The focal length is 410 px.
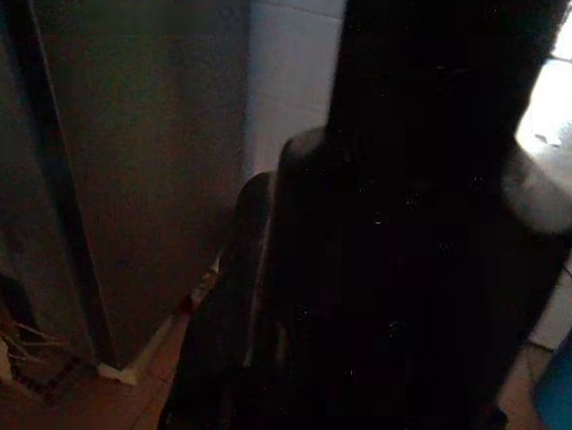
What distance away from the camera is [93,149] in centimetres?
58.3

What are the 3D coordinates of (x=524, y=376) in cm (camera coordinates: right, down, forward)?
(62.6, 42.4, 107.1)

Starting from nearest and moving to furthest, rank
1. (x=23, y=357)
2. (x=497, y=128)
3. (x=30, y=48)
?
(x=497, y=128) → (x=30, y=48) → (x=23, y=357)

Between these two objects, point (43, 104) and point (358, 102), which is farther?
point (43, 104)

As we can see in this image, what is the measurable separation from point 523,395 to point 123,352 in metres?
0.971

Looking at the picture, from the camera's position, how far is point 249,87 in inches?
41.51

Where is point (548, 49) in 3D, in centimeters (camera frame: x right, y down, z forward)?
(4.3, -2.7, 6.7)

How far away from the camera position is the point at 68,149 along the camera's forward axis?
54.1cm

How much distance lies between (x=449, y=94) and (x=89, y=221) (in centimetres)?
64.7

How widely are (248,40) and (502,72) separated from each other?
3.174ft

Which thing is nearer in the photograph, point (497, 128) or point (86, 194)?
point (497, 128)

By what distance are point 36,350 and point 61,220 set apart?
0.409 metres

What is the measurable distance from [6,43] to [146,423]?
2.458ft

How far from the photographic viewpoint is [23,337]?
83.2 cm

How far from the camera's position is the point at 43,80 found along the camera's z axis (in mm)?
479

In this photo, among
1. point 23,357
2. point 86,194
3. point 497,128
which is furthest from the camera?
point 23,357

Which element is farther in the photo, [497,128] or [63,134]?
[63,134]

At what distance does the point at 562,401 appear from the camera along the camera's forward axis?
909mm

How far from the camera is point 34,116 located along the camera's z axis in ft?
1.672

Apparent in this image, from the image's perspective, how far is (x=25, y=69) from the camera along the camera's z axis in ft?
1.550

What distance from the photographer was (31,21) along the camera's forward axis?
0.439 meters

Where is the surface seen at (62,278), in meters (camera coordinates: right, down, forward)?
(-0.395, 0.112, 0.709)

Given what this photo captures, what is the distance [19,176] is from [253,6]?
63.8 centimetres
